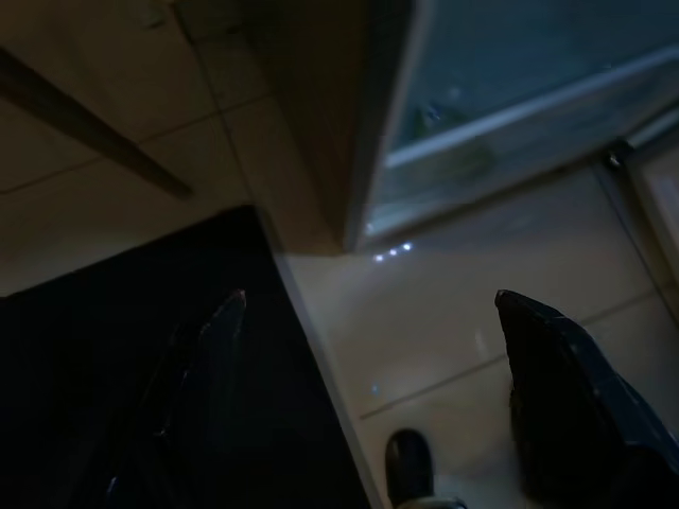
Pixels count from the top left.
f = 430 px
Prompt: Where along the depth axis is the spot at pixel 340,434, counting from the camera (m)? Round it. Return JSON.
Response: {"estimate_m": 0.65}

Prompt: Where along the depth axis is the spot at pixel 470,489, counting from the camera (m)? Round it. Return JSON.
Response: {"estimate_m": 0.65}

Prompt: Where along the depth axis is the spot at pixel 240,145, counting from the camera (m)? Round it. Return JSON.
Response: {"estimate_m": 0.74}

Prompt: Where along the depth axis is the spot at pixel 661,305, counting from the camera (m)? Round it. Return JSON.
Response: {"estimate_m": 0.70}

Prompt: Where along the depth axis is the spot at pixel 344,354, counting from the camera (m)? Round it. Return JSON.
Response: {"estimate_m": 0.67}

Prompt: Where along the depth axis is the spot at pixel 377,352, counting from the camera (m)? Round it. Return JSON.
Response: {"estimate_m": 0.67}

